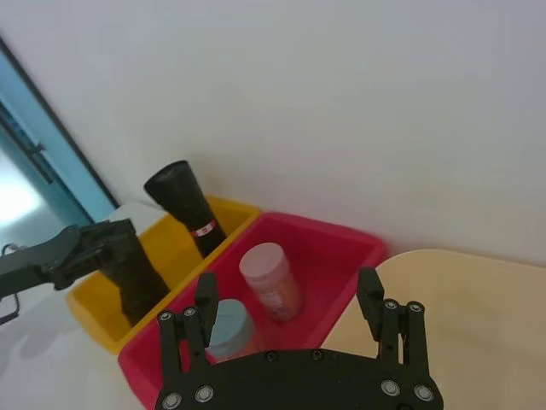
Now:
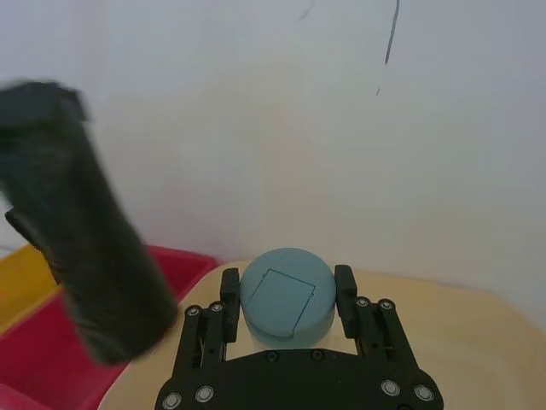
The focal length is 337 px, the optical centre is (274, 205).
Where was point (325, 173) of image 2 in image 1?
out of view
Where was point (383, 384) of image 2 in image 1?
on the gripper
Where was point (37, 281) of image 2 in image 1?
[185, 248]
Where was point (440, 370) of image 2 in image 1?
out of view
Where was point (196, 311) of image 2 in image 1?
on the gripper
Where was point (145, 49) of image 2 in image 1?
out of view
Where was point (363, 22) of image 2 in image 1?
out of view
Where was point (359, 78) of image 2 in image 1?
out of view
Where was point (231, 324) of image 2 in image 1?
on the gripper
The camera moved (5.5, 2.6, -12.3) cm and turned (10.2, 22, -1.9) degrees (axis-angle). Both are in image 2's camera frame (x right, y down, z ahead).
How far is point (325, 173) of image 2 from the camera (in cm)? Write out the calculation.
Same point in image 1: out of view, so can't triangulate
Estimated depth ≈ 35.2 cm
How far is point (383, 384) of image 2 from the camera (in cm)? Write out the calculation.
Same point in image 1: it moves with the camera, so can't triangulate
Estimated depth ≈ 9.7 cm
